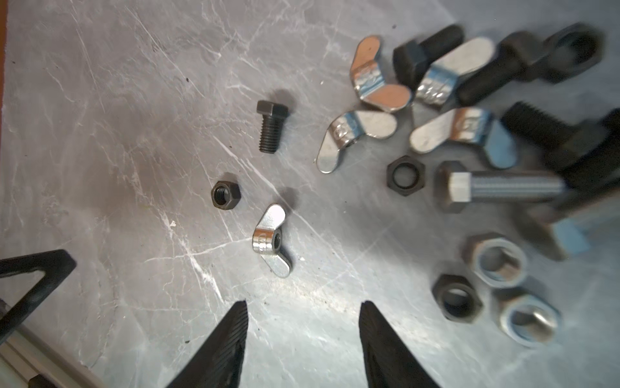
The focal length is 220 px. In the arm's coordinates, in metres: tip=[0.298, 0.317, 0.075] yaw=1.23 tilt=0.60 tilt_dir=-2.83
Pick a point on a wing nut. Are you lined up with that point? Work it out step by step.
Wing nut: pixel (271, 240)
Where the gripper would land if lowered vertically: (336, 263)
Gap right in the picture ~ -0.043 m
Gap up in the picture ~ 0.016 m
Picture right, in the arm's axes = (cos(yaw), sin(yaw)) = (cos(1.23), sin(1.23)) = (0.334, 0.942)
Picture up, in the arm's axes = (-sin(yaw), cos(yaw)) = (-0.942, 0.334)
Move = gap right * picture right + gap up * picture up = -0.043 * (0.334, 0.942) + 0.016 * (-0.942, 0.334) = (-0.029, -0.035) m
Goal = tip + move = (0.298, 0.317) + (-0.029, -0.035) = (0.269, 0.282) m
Length of the move = sqrt((-0.029)**2 + (-0.035)**2) = 0.045 m
Lined up (within 0.02 m)? 0.045 >= 0.02, so no
